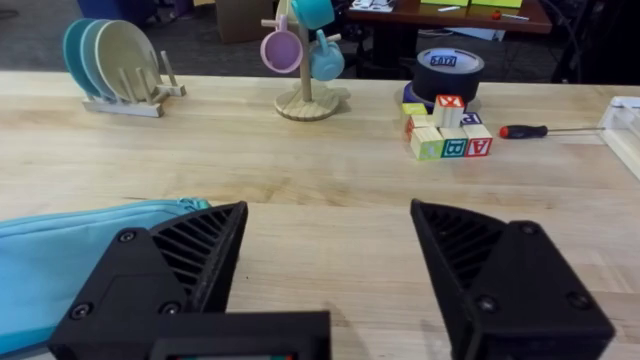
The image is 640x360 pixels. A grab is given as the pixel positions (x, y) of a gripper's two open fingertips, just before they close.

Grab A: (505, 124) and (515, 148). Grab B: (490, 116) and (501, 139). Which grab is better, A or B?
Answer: A

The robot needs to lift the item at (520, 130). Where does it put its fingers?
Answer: [[500, 125], [509, 145]]

